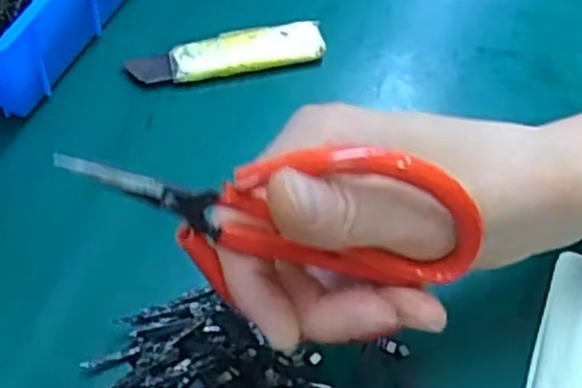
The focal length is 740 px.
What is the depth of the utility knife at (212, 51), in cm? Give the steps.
Edge pixels: (126, 73), (324, 38)
Real span parallel to the image plane ~ 10.8 cm
Apparent span = sqrt((324 - 126)**2 + (73 - 38)**2) = 201 px
Distance = focal length * real span / apparent span = 740 * 10.8 / 201 = 39.8 cm
